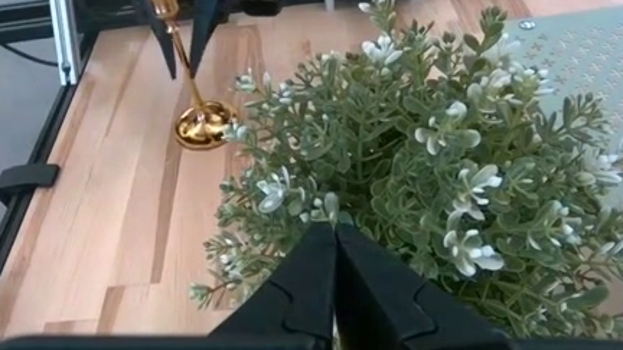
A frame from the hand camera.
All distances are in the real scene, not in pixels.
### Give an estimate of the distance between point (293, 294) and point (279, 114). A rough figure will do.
13 cm

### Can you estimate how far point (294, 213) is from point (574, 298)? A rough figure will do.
10 cm

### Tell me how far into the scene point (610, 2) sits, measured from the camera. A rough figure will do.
54 cm

